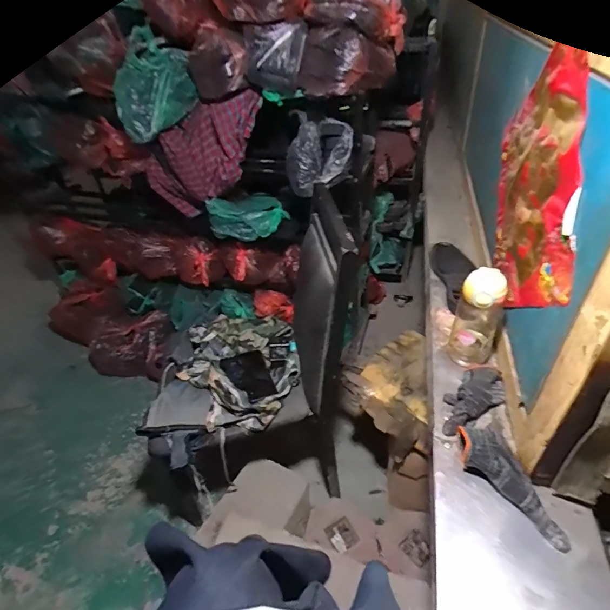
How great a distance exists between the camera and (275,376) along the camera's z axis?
1061 mm

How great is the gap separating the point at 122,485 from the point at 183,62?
4.306 feet

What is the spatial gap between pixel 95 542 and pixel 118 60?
1.395 meters

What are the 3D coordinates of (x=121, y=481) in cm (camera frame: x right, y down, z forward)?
(-61.8, 59.4, 133.2)

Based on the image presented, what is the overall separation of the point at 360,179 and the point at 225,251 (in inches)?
21.67

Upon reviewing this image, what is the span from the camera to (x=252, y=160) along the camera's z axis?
1615mm

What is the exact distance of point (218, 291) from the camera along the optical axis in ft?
5.332

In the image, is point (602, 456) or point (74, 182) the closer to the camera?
point (602, 456)

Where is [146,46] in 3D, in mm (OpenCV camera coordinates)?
(-412, -673, 1030)

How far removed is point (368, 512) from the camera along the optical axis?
1225 mm

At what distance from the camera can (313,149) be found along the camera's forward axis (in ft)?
3.628

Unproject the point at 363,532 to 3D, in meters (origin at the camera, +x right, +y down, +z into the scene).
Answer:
(0.166, 0.649, 1.130)

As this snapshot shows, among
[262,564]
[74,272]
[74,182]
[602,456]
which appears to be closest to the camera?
[262,564]

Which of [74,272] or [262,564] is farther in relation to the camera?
[74,272]

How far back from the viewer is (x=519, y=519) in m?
0.545

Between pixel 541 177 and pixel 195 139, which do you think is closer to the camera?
pixel 541 177

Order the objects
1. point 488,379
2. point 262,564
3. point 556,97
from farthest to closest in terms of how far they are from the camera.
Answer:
point 488,379 > point 556,97 > point 262,564

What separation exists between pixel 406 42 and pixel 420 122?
0.272 meters

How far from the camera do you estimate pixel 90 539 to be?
1.207m

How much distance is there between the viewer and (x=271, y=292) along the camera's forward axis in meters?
1.535

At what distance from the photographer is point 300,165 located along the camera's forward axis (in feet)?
3.654

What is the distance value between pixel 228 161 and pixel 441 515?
0.997m

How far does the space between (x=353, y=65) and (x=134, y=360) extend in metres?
1.362
